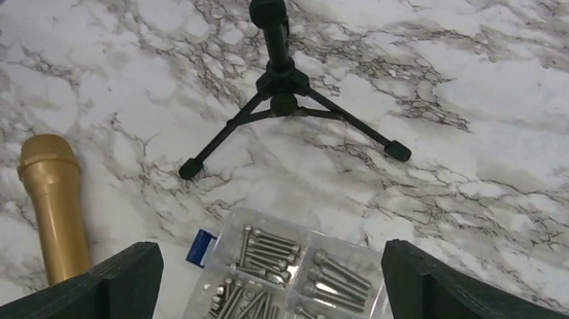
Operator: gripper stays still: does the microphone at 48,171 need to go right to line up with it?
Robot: yes
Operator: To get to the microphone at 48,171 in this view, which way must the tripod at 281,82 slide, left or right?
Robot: left
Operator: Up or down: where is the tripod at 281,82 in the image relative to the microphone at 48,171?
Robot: up
